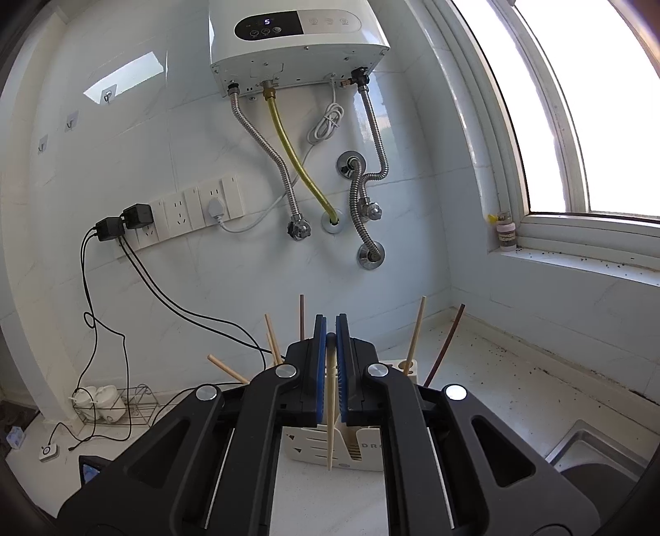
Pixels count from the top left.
Input: Taking 30 centimetres as the threshold, is the spot at 506,245 beyond it from the camera?
Output: Yes
Input: Distance of the spot at 368,125 from the lens, in cm? Digits only.
Output: 52.7
Input: How far from the spot at 319,282 is the spot at 325,239, in cm? Digits only.
Output: 9.4
Input: How far off is the spot at 249,75 from the spot at 368,125, in cm? Digits only.
Output: 29.1
Input: What depth does the camera see the spot at 217,364 at, in cm? Digits only.
Output: 26.8
Input: Which of the spot at 249,75 or the spot at 319,282 is the shorter distance from the camera?
Output: spot at 249,75
